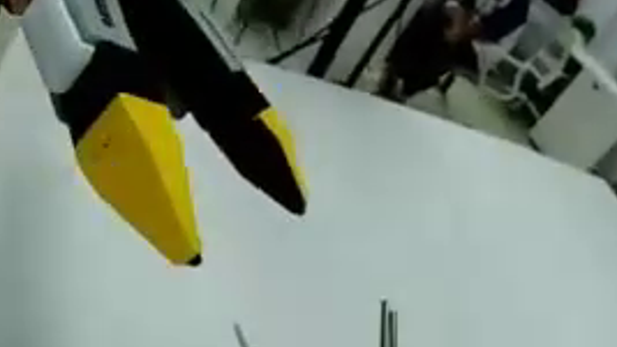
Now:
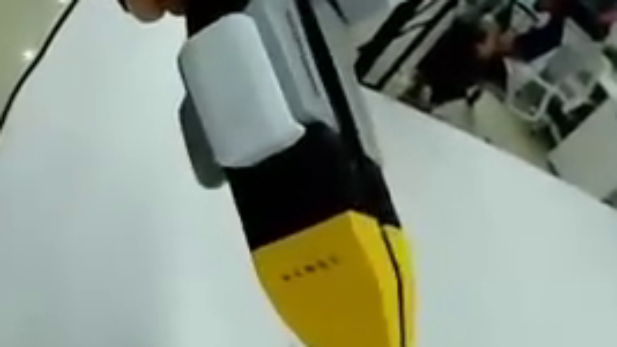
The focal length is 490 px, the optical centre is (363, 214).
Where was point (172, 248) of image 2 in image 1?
[128, 247]
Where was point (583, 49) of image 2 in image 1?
[552, 24]
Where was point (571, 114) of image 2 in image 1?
[547, 89]
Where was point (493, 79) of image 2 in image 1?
[464, 64]
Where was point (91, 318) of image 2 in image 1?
[52, 319]
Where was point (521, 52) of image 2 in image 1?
[487, 32]
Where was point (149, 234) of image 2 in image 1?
[105, 236]
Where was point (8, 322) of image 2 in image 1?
out of view
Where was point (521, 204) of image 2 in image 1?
[491, 177]
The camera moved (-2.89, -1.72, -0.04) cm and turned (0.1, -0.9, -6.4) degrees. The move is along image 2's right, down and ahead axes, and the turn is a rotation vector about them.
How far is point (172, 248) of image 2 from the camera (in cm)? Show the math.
Match in image 1: (128, 247)
Lens distortion: too large to triangulate
Estimated depth ~ 30.6 cm
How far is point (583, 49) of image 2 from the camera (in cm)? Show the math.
Match in image 1: (552, 24)
Lens distortion: too large to triangulate
Estimated depth ~ 263.6 cm
